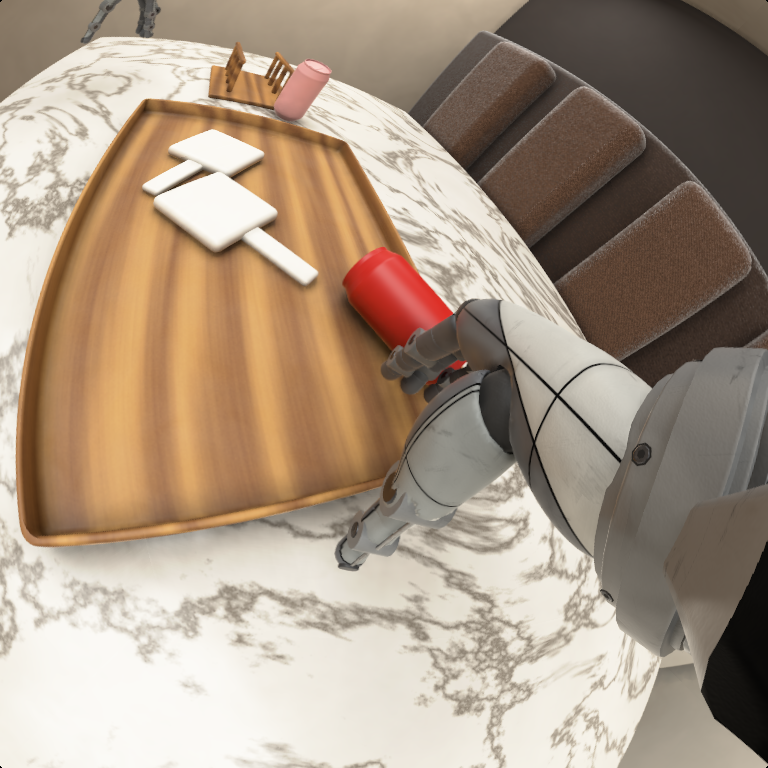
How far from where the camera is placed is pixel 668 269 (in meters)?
0.565

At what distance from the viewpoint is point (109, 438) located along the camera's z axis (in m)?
0.135

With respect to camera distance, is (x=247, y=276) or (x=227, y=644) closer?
(x=227, y=644)

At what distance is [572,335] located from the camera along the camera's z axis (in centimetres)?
8.1

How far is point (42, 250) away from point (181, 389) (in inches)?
7.23

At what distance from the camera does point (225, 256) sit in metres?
0.235

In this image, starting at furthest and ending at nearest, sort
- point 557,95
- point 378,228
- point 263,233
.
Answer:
point 557,95
point 378,228
point 263,233

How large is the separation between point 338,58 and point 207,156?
1.796 meters

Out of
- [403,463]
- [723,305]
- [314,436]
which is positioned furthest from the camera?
[723,305]

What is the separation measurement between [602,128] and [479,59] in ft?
2.619

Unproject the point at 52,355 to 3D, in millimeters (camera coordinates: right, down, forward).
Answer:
(-203, -17, 126)

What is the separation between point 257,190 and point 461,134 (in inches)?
42.18

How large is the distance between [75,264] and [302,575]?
270 millimetres

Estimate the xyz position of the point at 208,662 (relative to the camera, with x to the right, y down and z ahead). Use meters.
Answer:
(-0.094, 0.149, 0.111)

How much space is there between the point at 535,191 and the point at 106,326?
1.073 m

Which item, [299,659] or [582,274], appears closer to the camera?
[299,659]

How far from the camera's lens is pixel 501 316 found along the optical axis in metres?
0.101

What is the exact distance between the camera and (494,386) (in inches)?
3.30

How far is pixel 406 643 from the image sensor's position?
17.6 cm

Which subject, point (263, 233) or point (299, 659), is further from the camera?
point (263, 233)

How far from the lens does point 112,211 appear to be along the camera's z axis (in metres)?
0.184

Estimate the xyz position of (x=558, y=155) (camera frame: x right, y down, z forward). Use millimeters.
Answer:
(528, -691, 718)

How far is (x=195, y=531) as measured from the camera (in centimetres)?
14.7
